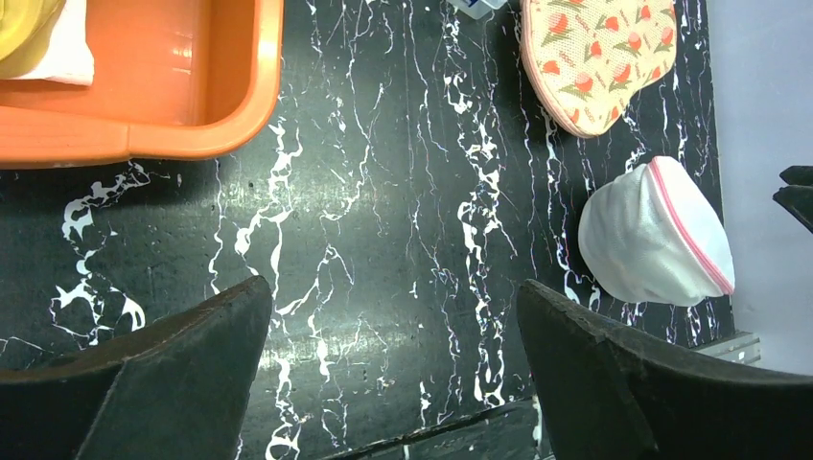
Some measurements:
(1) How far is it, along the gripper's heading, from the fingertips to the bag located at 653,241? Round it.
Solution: The approach-axis offset between the TCP and the bag located at 653,241 is 17 centimetres.
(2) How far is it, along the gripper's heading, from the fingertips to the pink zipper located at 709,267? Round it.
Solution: The approach-axis offset between the TCP and the pink zipper located at 709,267 is 14 centimetres.
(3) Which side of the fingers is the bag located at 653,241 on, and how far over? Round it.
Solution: The left/right displacement of the bag located at 653,241 relative to the tool tip is 26 centimetres to the right.
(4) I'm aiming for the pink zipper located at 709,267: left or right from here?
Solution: Aligning the TCP with the pink zipper located at 709,267 requires a shift to the right.
